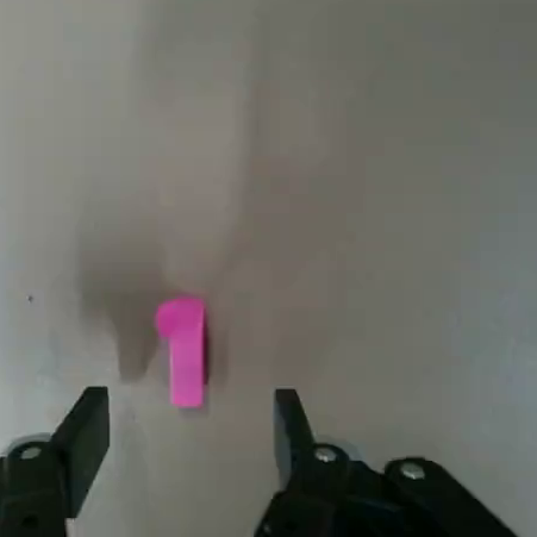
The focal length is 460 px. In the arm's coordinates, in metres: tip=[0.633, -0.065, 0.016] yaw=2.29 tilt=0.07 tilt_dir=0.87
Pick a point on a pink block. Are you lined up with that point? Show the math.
Pink block: at (180, 319)
Where the gripper would land: (194, 396)
Error right in the picture ≈ -0.005 m
Error up in the picture ≈ 0.028 m
Picture right, in the arm's axes = (cos(yaw), sin(yaw)) = (cos(2.29), sin(2.29)) = (-0.659, 0.752)
Picture up, in the arm's axes = (-sin(yaw), cos(yaw)) = (-0.752, -0.659)
Move = error right × picture right + error up × picture up = -0.005 × (-0.659, 0.752) + 0.028 × (-0.752, -0.659) = (-0.018, -0.022) m
Target = tip + move = (0.633, -0.065) + (-0.018, -0.022) = (0.615, -0.087) m
Length of the move = √((-0.018)² + (-0.022)²) = 0.028 m
Lined up (within 0.02 m)? 0.028 ≥ 0.02, so no
